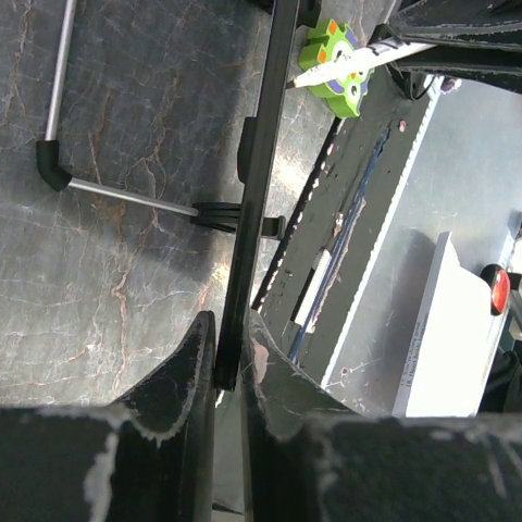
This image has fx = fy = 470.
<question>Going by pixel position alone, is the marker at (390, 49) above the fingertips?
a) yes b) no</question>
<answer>a</answer>
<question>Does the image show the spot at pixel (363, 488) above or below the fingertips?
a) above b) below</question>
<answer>b</answer>
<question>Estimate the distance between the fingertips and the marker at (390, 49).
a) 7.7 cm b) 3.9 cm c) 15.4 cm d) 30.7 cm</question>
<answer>c</answer>
